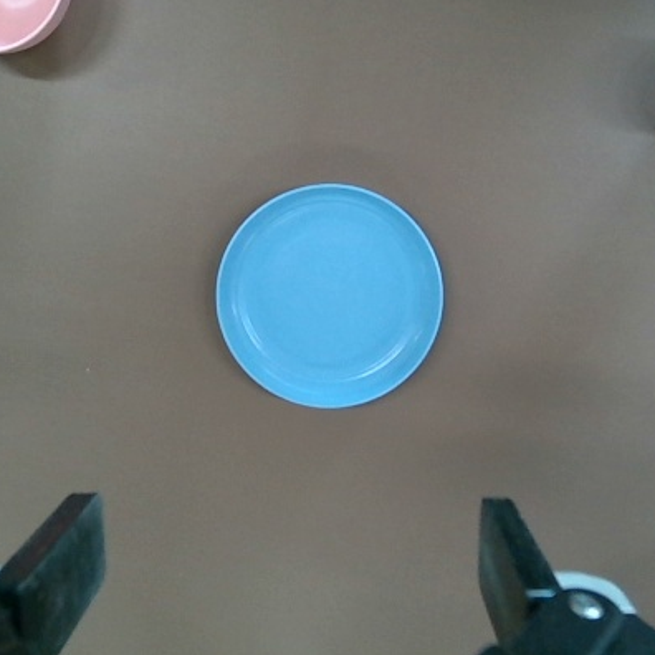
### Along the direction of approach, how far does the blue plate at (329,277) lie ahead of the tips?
41.9 centimeters

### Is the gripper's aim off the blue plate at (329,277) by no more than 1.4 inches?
Yes

